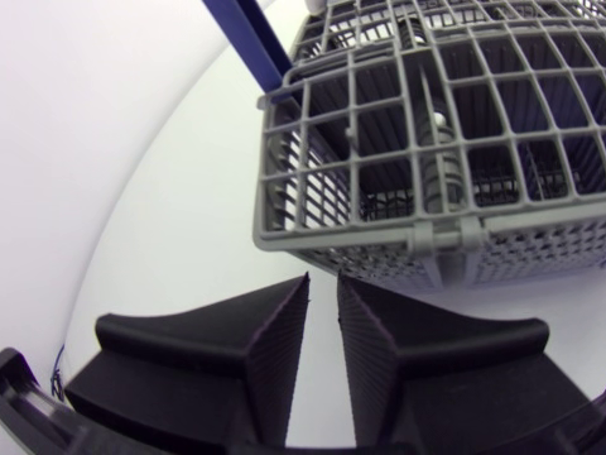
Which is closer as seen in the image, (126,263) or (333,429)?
(333,429)

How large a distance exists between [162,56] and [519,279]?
0.605 meters

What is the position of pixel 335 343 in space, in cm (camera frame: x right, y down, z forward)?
(2.1, 7.9, 18.3)

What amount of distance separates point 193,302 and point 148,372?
0.245 metres

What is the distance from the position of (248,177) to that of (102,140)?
34.4cm

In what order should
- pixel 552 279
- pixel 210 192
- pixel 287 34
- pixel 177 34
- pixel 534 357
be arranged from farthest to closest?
pixel 177 34
pixel 287 34
pixel 210 192
pixel 552 279
pixel 534 357

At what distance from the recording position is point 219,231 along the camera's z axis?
11.04 inches

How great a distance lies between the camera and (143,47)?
386mm

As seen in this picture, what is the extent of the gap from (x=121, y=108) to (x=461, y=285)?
0.558 metres

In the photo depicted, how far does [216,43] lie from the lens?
1.600ft

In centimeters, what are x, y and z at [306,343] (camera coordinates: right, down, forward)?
(0.1, 8.3, 19.3)

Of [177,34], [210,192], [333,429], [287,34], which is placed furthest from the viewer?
[177,34]

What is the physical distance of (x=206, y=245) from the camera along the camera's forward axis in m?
0.283

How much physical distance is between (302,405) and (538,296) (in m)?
0.173

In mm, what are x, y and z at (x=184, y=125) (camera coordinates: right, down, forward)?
(-197, -163, 422)

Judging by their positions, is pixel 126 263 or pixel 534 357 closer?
pixel 534 357

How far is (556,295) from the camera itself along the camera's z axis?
12.0 centimetres

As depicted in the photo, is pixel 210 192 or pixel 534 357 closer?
pixel 534 357

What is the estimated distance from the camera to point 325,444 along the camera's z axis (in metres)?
0.157

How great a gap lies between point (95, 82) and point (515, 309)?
0.613 meters

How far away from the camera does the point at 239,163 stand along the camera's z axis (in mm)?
306

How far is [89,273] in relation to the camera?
1.437 ft

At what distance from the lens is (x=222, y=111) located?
376 mm
